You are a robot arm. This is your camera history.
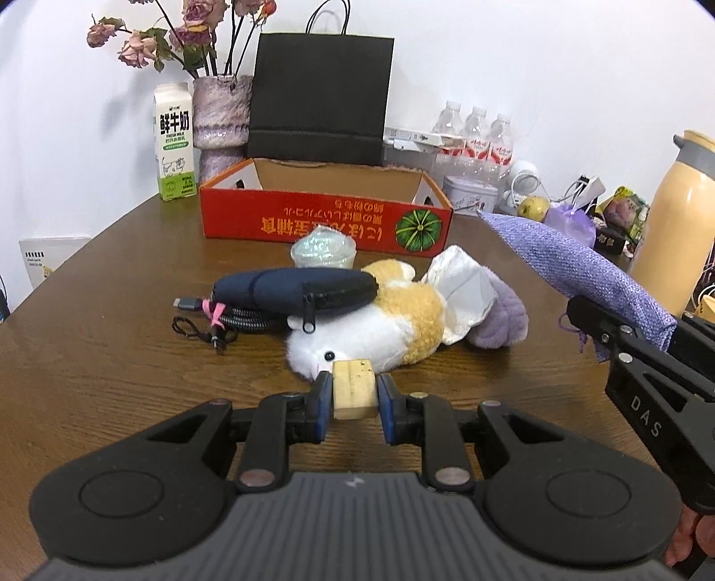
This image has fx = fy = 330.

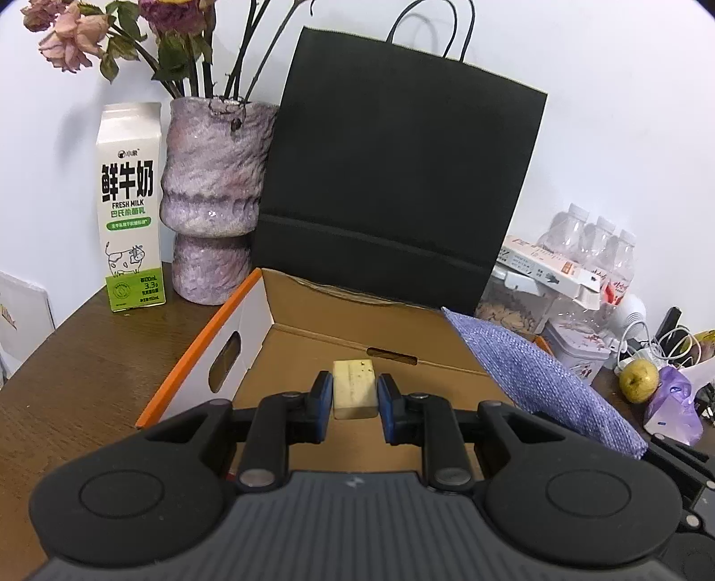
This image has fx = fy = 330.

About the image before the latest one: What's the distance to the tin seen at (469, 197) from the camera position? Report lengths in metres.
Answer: The tin seen at (469, 197) lies at roughly 0.611 meters from the camera.
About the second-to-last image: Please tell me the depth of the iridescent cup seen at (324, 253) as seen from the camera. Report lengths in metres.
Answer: The distance from the camera to the iridescent cup seen at (324, 253) is 0.305 meters.
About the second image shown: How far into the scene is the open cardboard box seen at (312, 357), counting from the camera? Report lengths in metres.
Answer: The depth of the open cardboard box seen at (312, 357) is 0.343 meters.
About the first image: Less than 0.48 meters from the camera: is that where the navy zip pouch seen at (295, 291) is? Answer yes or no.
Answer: Yes.
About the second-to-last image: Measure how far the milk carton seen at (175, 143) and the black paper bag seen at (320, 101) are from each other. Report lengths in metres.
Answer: From the milk carton seen at (175, 143) to the black paper bag seen at (320, 101) it is 0.283 meters.
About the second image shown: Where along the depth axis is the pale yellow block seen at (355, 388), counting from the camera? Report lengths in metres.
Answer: The pale yellow block seen at (355, 388) sits 0.142 meters from the camera.
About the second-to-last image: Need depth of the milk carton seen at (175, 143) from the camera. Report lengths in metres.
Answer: Along the camera's viewing axis, the milk carton seen at (175, 143) is 0.515 meters out.
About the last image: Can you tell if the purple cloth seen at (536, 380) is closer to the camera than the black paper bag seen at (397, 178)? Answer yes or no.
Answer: Yes.
